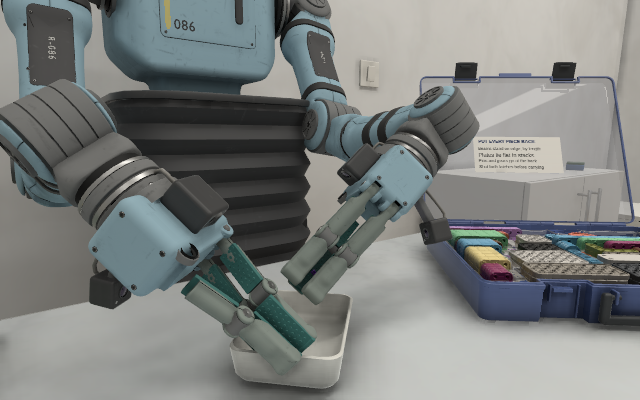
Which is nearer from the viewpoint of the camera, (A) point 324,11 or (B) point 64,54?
(B) point 64,54

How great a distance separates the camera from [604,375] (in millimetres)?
326

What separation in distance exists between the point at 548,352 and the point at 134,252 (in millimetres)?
364

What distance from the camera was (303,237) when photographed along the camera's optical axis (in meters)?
0.665

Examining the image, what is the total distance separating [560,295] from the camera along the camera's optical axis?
0.420 metres

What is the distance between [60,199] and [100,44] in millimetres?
631

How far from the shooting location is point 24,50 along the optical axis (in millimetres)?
487

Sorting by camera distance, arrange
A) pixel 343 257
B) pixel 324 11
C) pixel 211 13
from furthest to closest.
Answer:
pixel 324 11
pixel 211 13
pixel 343 257

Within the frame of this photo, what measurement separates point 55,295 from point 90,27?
2.127ft

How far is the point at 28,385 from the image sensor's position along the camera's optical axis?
0.308 metres

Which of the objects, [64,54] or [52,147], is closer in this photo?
[52,147]

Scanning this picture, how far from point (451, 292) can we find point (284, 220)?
0.276m

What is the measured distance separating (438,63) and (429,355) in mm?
1418

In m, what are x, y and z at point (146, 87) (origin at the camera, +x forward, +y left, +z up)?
(0.948, 0.421, 0.273)

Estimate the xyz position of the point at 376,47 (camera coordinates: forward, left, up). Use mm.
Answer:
(1347, -195, 527)

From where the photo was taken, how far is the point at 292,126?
0.628 meters

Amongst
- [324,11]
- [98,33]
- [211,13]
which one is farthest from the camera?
[98,33]

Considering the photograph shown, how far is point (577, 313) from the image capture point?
0.423m

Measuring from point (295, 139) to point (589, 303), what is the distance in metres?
0.436

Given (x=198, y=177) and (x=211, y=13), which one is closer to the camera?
(x=198, y=177)

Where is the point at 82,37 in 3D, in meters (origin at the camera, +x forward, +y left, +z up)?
(0.535, 0.325, 0.223)

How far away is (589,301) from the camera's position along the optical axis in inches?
16.20

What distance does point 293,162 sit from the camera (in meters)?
0.627
